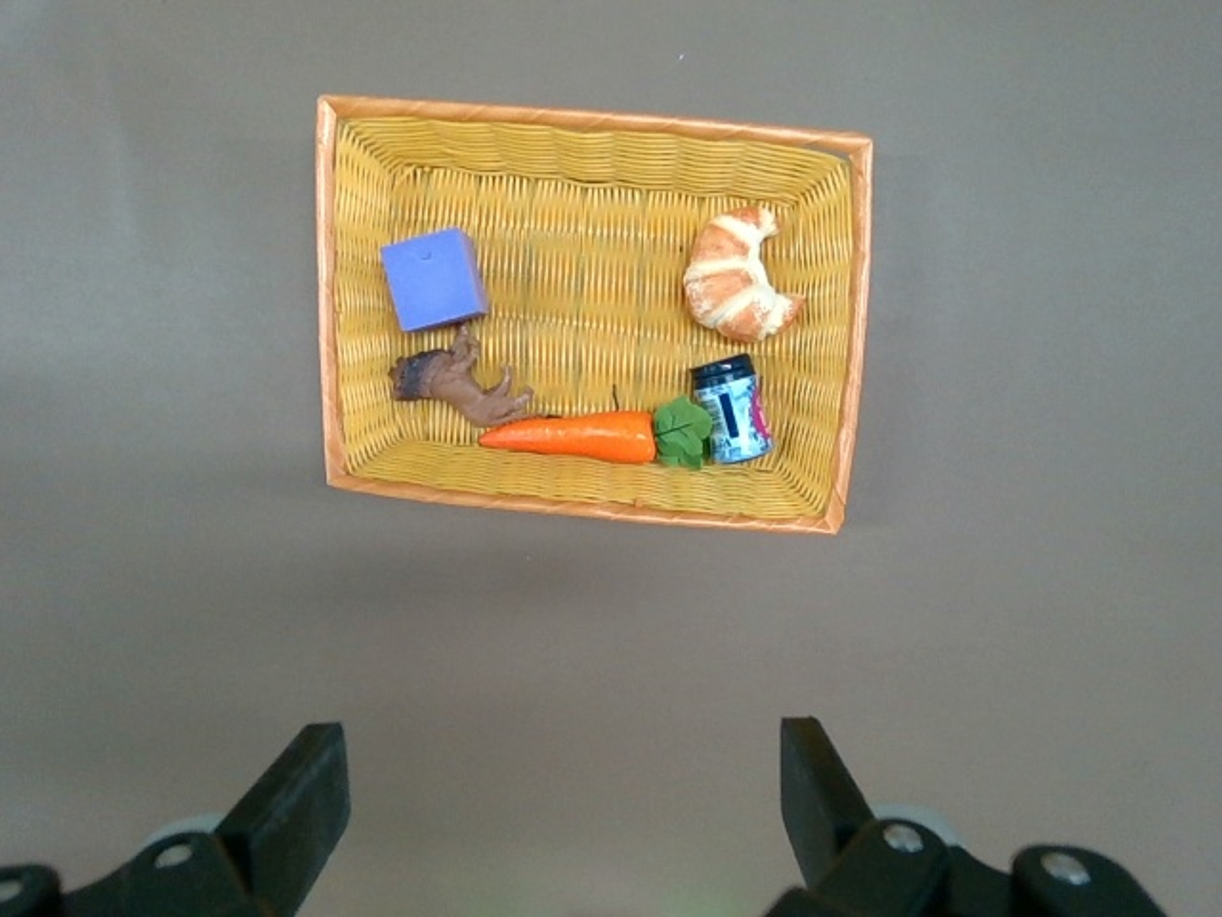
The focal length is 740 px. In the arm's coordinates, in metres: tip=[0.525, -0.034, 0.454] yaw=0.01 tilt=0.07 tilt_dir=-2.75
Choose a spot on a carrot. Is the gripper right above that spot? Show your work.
Carrot: at (613, 434)
Going straight down, the gripper lands at: (633, 459)
Gap right in the image ≈ -0.015 m
Gap up in the image ≈ 0.020 m
Image right, in the arm's axes = (cos(yaw), sin(yaw)) = (cos(0.01), sin(0.01)) = (1.000, 0.010)
Image up, in the arm's axes = (-sin(yaw), cos(yaw)) = (-0.010, 1.000)
Move = gap right · image right + gap up · image up = -0.015 · (1.000, 0.010) + 0.020 · (-0.010, 1.000) = (-0.015, 0.020) m
Target = tip + move = (0.525, -0.034) + (-0.015, 0.020) = (0.510, -0.014) m
Length of the move = √((-0.015)² + 0.020²) = 0.025 m
Lined up (within 0.02 m)? 0.025 ≥ 0.02, so no
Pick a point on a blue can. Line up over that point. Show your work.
Blue can: at (728, 386)
Going straight down, the gripper lands at: (633, 459)
Gap right in the image ≈ 0.073 m
Gap up in the image ≈ 0.057 m
Image right, in the arm's axes = (cos(yaw), sin(yaw)) = (cos(0.01), sin(0.01)) = (1.000, 0.010)
Image up, in the arm's axes = (-sin(yaw), cos(yaw)) = (-0.010, 1.000)
Move = gap right · image right + gap up · image up = 0.073 · (1.000, 0.010) + 0.057 · (-0.010, 1.000) = (0.072, 0.058) m
Target = tip + move = (0.525, -0.034) + (0.072, 0.058) = (0.597, 0.024) m
Length of the move = √(0.072² + 0.058²) = 0.092 m
Already lined up (within 0.02 m)? 0.092 ≥ 0.02, so no
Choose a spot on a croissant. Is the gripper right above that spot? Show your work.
Croissant: at (732, 297)
Going straight down, the gripper lands at: (633, 459)
Gap right in the image ≈ 0.075 m
Gap up in the image ≈ 0.124 m
Image right, in the arm's axes = (cos(yaw), sin(yaw)) = (cos(0.01), sin(0.01)) = (1.000, 0.010)
Image up, in the arm's axes = (-sin(yaw), cos(yaw)) = (-0.010, 1.000)
Move = gap right · image right + gap up · image up = 0.075 · (1.000, 0.010) + 0.124 · (-0.010, 1.000) = (0.074, 0.125) m
Target = tip + move = (0.525, -0.034) + (0.074, 0.125) = (0.599, 0.091) m
Length of the move = √(0.074² + 0.125²) = 0.145 m
Lined up (within 0.02 m)? 0.145 ≥ 0.02, so no
